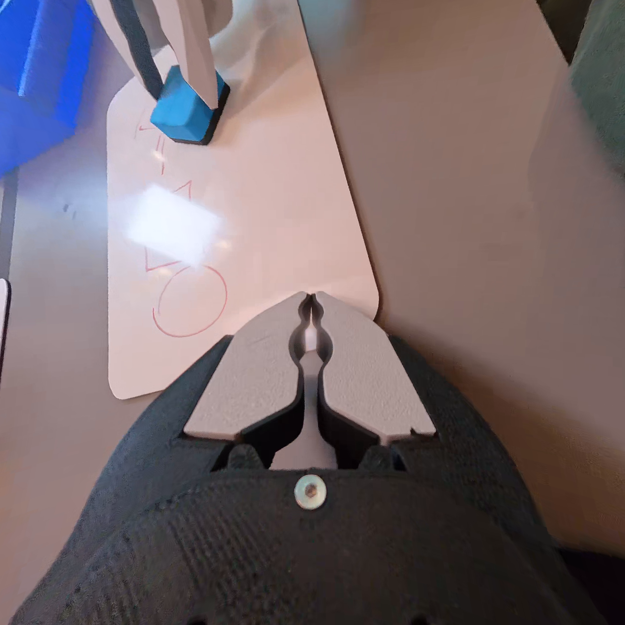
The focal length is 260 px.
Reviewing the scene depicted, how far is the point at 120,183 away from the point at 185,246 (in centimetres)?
12.9

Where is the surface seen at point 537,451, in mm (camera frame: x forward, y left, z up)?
(102, -87, -54)

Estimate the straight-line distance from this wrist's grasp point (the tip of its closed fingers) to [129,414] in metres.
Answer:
0.180

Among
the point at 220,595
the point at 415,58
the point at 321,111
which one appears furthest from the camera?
the point at 321,111

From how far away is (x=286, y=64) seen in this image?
18.7 centimetres

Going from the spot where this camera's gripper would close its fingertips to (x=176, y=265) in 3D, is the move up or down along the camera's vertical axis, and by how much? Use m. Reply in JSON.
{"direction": "up", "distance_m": 0.028}

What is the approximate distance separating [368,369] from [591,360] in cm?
8.9

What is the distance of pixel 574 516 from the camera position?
95 mm

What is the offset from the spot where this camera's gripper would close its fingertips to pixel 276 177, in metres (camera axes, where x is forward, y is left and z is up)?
(0.031, 0.024, 0.082)

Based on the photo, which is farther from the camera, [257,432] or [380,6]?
[380,6]

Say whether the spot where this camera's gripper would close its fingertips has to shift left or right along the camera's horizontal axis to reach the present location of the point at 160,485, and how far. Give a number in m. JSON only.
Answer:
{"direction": "left", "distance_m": 0.031}

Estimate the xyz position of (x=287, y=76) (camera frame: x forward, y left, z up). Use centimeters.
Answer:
(18.5, 1.8, 16.6)

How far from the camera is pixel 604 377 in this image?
0.318 feet

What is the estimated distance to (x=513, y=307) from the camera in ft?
0.367

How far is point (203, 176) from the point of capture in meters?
0.207

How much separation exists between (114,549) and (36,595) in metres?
0.013

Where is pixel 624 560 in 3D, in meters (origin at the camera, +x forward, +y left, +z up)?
(0.087, -0.104, -0.082)

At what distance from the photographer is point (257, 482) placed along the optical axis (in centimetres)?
5.1

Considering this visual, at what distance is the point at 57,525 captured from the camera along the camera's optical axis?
0.225m

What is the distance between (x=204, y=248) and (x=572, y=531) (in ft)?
0.780

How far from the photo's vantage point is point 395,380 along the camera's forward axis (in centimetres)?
7.8

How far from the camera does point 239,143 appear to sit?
196 mm

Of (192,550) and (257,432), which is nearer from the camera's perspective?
(192,550)

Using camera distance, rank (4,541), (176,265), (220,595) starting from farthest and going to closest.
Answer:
(4,541)
(176,265)
(220,595)

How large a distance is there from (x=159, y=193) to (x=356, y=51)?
0.603 feet

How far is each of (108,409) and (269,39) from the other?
0.317 m

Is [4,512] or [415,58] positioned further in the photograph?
[4,512]
